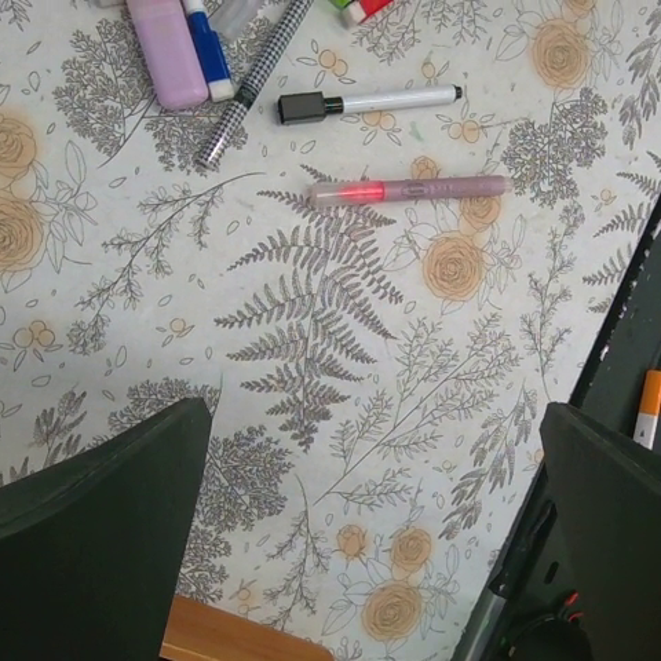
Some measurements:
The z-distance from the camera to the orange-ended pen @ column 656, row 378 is 15.7 in.
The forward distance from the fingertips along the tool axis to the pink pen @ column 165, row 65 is 7.7 in.
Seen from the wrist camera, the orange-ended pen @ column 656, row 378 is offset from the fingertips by 7.3 in right.
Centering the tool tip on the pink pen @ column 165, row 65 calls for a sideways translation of 4.0 in left.
